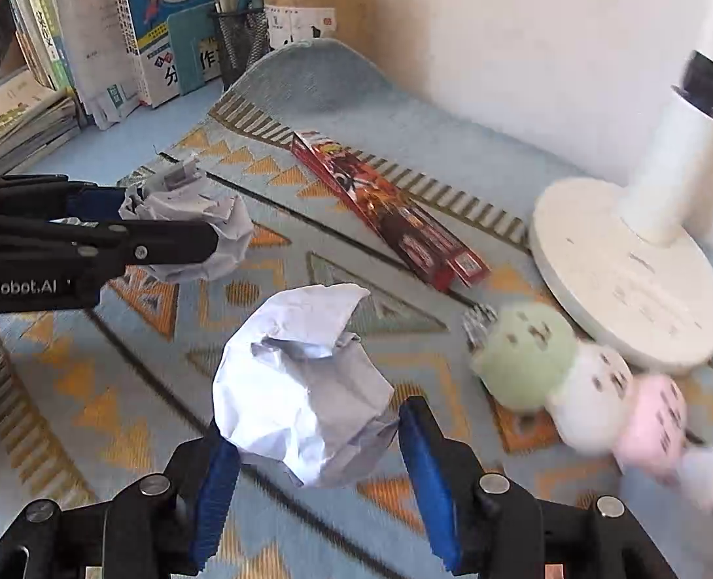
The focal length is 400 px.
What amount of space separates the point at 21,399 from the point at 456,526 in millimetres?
217

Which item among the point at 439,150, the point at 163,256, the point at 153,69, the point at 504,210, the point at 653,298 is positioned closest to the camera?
the point at 163,256

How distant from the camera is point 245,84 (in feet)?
0.993

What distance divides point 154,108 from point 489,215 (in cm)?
35.9

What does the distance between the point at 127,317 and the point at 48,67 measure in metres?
0.368

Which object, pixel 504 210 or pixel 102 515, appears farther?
pixel 504 210

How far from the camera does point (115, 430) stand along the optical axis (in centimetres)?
15.1

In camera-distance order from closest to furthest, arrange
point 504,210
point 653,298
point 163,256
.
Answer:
point 163,256 < point 653,298 < point 504,210

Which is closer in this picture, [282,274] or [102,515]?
[102,515]

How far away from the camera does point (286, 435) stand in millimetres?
99

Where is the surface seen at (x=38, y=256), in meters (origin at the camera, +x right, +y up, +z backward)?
(-0.096, 0.011, -0.094)

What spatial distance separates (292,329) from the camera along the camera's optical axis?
114mm

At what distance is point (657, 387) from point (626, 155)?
0.702 feet

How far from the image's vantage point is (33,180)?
15.8 centimetres

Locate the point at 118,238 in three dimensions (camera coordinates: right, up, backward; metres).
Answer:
(-0.081, 0.018, -0.120)

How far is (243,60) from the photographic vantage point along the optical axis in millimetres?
358

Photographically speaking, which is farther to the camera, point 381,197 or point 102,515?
point 381,197

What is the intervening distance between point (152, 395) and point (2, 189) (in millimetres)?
128

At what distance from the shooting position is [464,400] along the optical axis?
0.557ft

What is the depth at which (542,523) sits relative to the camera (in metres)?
0.062

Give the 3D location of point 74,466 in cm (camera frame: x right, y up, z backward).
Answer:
(-12.6, -8.1, -13.7)

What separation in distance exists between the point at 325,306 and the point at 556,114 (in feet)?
0.936

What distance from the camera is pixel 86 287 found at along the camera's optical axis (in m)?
0.108
